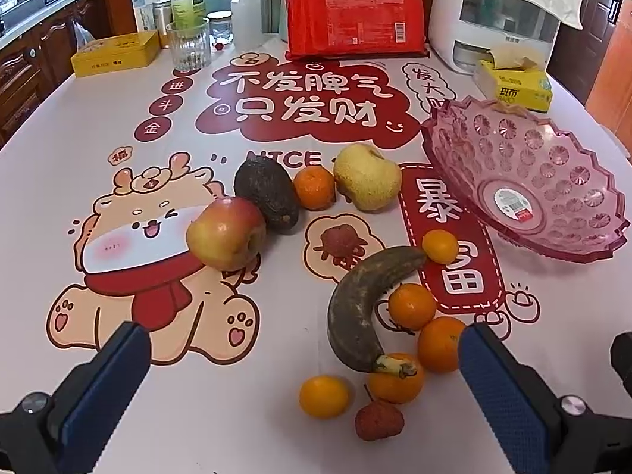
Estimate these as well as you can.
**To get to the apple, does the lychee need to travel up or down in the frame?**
Up.

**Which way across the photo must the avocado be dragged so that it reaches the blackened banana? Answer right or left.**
Right.

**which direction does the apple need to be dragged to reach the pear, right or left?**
Right.

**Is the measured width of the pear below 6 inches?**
Yes.

